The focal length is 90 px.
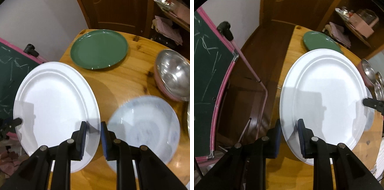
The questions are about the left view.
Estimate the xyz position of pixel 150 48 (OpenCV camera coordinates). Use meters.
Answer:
(0.180, -0.152, 0.219)

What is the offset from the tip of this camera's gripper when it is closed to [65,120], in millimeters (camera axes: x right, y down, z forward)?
(-53, 3, 28)

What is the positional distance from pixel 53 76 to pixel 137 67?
0.21 metres

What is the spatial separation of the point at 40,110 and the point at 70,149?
151mm

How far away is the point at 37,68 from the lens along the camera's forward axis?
6.59 inches

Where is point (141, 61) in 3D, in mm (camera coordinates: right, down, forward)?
(129, -95, 214)

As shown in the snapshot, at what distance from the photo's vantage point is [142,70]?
0.21 metres

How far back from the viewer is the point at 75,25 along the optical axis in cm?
89.4

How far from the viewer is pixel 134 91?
0.649ft

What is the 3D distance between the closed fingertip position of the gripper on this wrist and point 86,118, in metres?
0.01

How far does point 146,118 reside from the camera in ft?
0.55

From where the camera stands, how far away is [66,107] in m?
0.16

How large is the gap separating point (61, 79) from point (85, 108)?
0.07m

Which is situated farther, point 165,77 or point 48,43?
point 48,43

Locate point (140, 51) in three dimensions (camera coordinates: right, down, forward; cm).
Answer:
(13.7, -13.4, 22.4)

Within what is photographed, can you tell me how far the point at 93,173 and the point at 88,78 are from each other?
253mm

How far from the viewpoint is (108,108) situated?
201 millimetres

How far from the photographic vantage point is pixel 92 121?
123mm

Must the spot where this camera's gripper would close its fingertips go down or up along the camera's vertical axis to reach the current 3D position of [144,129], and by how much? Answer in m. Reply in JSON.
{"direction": "down", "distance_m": 0.029}

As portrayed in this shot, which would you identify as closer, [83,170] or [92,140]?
[92,140]

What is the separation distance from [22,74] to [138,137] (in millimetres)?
585

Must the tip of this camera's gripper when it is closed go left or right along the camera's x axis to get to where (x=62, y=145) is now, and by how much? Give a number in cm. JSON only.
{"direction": "left", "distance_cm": 2.9}

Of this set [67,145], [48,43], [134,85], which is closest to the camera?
[67,145]

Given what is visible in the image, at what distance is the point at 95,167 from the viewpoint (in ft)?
0.55

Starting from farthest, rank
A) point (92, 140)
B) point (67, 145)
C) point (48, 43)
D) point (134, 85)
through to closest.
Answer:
point (48, 43) > point (134, 85) > point (92, 140) > point (67, 145)

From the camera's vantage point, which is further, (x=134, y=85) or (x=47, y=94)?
(x=134, y=85)

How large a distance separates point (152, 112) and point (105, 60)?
176mm
